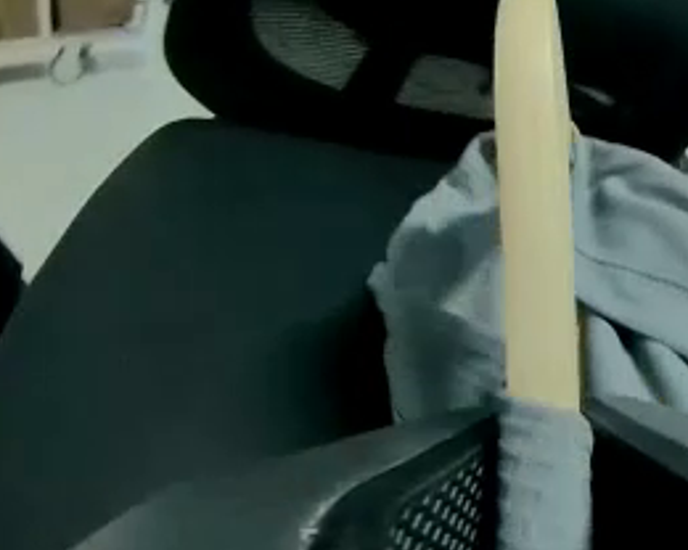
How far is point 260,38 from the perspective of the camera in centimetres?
28.0

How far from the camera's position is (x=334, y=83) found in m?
0.303

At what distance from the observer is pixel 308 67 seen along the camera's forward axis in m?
0.295

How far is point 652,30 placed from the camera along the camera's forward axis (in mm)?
218

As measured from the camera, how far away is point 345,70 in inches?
11.53

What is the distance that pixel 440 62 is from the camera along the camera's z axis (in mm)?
278
